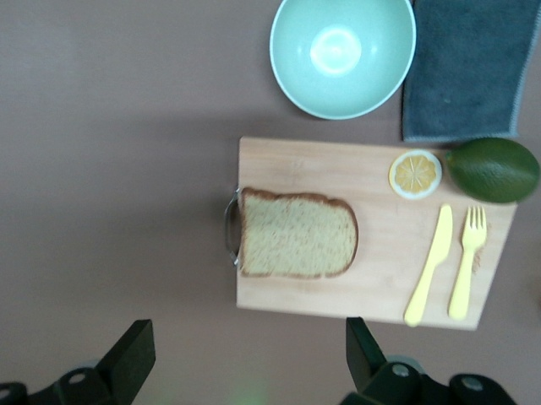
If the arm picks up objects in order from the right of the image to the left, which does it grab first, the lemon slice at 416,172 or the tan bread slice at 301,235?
the lemon slice

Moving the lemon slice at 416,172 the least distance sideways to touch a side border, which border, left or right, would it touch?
right

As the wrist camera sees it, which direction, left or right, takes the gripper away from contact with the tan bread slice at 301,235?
left

